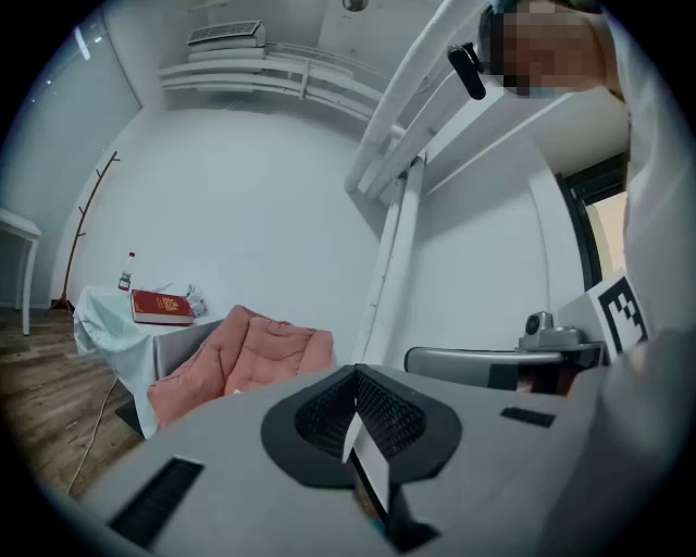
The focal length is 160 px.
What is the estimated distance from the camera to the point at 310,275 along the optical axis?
3.724 ft

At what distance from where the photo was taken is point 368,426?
0.277 ft

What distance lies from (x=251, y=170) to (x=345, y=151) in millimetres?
889

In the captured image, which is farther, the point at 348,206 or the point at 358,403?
the point at 348,206

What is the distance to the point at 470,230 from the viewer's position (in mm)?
648

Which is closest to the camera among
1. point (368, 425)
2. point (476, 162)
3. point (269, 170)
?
point (368, 425)

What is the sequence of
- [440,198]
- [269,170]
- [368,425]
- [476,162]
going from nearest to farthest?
[368,425]
[476,162]
[440,198]
[269,170]

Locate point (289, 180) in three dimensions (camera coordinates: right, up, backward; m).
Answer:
(-0.499, 0.826, -1.168)

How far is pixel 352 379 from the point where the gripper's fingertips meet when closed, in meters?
0.019

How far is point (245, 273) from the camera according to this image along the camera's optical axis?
99.6cm

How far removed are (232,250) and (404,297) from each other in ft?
3.920

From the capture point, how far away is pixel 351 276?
1229 mm

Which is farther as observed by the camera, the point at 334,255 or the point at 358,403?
the point at 334,255

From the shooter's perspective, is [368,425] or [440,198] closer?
[368,425]

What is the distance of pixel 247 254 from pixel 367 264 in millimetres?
884

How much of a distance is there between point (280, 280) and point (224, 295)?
1.295 feet

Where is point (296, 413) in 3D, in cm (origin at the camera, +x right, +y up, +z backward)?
(-2.2, -5.3, -5.3)

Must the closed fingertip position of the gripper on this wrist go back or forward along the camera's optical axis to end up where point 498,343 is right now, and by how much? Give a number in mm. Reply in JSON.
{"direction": "forward", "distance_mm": 297}

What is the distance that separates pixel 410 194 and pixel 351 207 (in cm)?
59.9

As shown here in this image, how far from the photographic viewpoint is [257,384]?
699 mm

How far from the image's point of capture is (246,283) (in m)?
0.991

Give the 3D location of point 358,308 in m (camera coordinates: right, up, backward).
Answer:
(0.055, -0.205, -1.210)

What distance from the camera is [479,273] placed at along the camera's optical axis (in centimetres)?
55.9

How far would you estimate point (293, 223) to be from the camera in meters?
1.140

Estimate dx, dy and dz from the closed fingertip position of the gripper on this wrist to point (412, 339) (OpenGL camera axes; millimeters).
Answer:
(313, -254, -688)

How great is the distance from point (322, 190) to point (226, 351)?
4.271 feet

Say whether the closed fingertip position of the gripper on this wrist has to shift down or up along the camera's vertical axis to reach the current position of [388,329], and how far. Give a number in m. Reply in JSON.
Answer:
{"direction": "down", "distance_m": 0.156}
